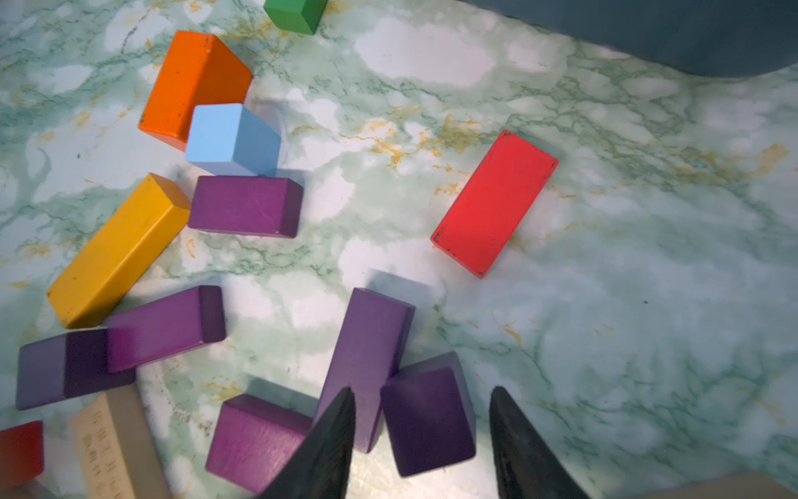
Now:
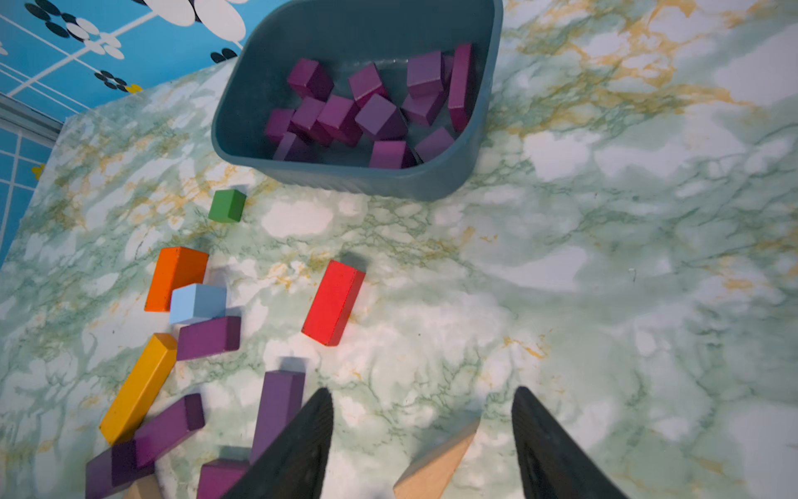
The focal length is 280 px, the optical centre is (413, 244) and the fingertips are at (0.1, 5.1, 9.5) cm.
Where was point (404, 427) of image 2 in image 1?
[596, 442]
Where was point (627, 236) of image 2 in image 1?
out of view
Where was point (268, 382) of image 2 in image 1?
[356, 305]
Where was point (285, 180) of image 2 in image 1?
out of view
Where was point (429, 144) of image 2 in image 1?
out of view
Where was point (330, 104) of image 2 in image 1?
out of view
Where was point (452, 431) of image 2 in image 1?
[692, 475]
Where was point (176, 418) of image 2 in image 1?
[179, 315]
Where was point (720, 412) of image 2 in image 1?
out of view
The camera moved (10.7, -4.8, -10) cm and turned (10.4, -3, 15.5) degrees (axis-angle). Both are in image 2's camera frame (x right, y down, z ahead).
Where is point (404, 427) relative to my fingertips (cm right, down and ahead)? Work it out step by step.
In image 1: (596, 442)
Lens distortion: small
Corrected for the turn = (596, 442) rotated by (-10.4, 3, -15.5) degrees = (712, 467)
Parallax in x = 712 - 404 = 308 px
Pixels from centre = 712 - 413 = 299 px
Depth = (focal length · move right - pixels from centre · move ahead) / parallax = (280 · 10.7 - 299 · (-10)) / 308 = (2996 - (-2990)) / 308 = 5986 / 308 = 19.4 cm
Right of the camera ≈ -0.7 cm
Down from the camera ≈ 11.9 cm
Offset = (right, down, depth) - fingertips = (-0.7, 11.9, 19.4) - (0.1, 5.1, 9.5) = (-0.8, 6.8, 9.9) cm
If I closed now, would that point be between the fingertips? no
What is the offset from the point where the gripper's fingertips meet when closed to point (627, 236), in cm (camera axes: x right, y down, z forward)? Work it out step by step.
In image 1: out of view, so can't triangulate
Estimated depth ≈ 19.1 cm
Right of the camera = (x - centre x) · depth / focal length = (627 - 413) · 19.1 / 280 = 14.6 cm
Down from the camera = (y - centre y) · depth / focal length = (236 - 244) · 19.1 / 280 = -0.5 cm
Offset = (right, down, depth) - fingertips = (14.6, -0.5, 19.1) - (0.1, 5.1, 9.5) = (14.5, -5.6, 9.6) cm
If I closed now, would that point be between the fingertips? no
